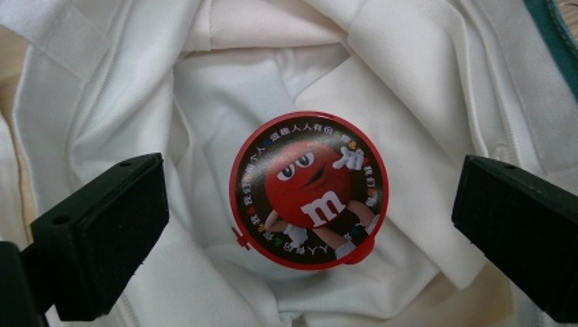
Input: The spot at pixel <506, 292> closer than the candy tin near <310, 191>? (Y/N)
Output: N.
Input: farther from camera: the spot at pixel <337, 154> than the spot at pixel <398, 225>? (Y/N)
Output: N.
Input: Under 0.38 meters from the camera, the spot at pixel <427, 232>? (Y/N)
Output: Y.
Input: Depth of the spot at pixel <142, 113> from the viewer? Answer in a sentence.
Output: The distance from the camera to the spot at pixel <142, 113> is 0.157 meters.
